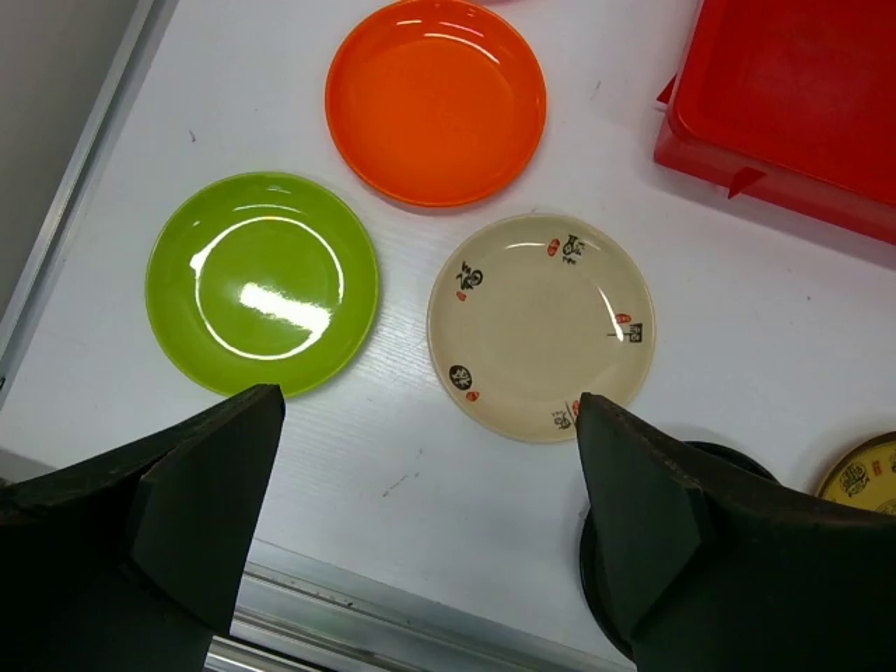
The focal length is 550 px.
Q: Under 90 centimetres from my fingertips to the yellow patterned plate at pixel 865,476?
[A] Yes
[B] No
A: A
Q: Under 20 centimetres from my fingertips to the orange plate at pixel 436,101?
[A] Yes
[B] No
A: B
Q: Under 10 centimetres from my fingertips to the cream plate at pixel 541,326?
[A] Yes
[B] No
A: B
Q: Under 29 centimetres from my fingertips to the red bin at pixel 798,98?
[A] No
[B] Yes
A: A
Q: Under 10 centimetres from my fingertips to the green plate at pixel 262,283?
[A] Yes
[B] No
A: B
